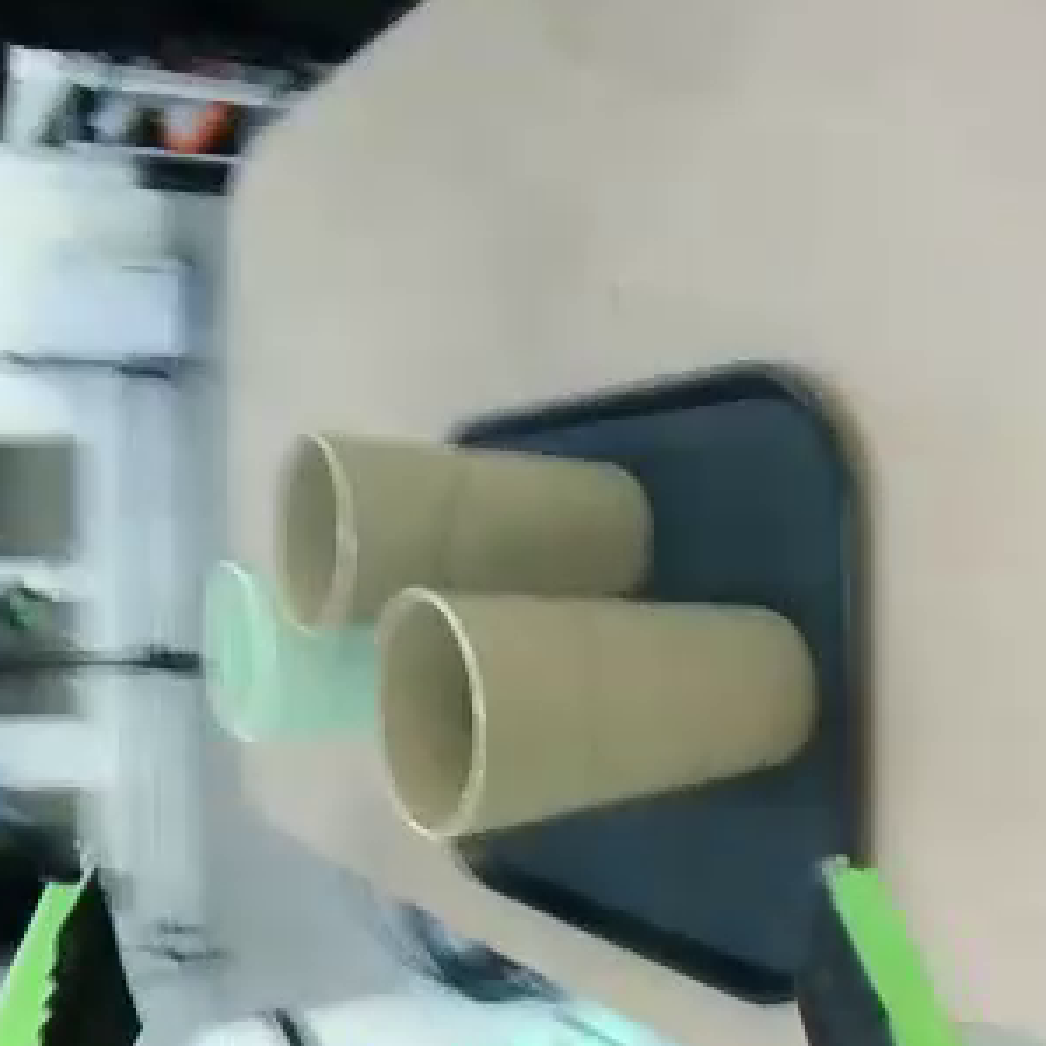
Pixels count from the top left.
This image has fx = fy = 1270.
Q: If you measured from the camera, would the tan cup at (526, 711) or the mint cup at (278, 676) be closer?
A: tan cup
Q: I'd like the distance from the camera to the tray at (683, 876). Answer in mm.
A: 563
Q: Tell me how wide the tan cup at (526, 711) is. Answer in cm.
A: 7.3
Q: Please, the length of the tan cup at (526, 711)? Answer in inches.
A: 6.7
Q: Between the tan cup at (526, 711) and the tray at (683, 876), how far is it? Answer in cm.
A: 19.5
